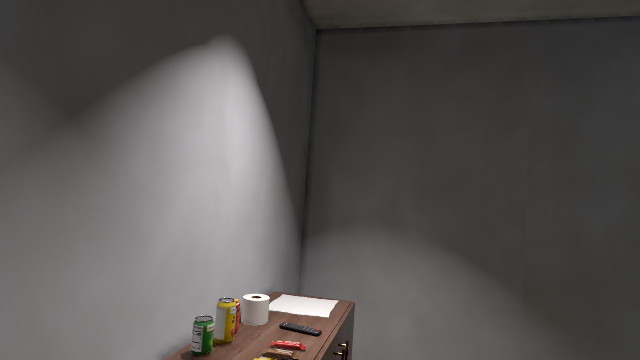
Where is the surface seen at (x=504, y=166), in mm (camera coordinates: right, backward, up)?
(1143, -2364, 84)

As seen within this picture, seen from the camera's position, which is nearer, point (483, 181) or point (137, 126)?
point (137, 126)

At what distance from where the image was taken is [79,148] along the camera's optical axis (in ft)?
2.816

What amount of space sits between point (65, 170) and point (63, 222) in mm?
113

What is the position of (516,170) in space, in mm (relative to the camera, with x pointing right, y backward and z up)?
(1208, -2346, 58)

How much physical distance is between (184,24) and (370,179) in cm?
162.3

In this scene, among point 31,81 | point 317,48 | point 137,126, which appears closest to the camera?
point 31,81

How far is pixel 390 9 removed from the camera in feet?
7.779

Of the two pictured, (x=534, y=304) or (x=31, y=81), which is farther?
(x=534, y=304)

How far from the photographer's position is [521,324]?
2.282 metres

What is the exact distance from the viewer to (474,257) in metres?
2.369

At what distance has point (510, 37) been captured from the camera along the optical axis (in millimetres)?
2407

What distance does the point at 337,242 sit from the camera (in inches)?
101.49

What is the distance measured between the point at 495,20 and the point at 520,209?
119.9 cm

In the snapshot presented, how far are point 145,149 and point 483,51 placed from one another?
2.186 meters

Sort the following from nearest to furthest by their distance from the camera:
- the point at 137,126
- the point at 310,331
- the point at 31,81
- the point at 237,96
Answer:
1. the point at 31,81
2. the point at 137,126
3. the point at 310,331
4. the point at 237,96

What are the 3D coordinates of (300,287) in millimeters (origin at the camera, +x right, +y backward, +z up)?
(-134, -2617, -737)

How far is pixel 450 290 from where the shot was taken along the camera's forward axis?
238.9 centimetres

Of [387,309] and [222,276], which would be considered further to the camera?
[387,309]

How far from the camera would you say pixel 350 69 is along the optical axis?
2639 mm

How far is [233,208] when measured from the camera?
5.286ft

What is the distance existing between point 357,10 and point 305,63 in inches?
18.16

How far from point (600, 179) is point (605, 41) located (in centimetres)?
82.8
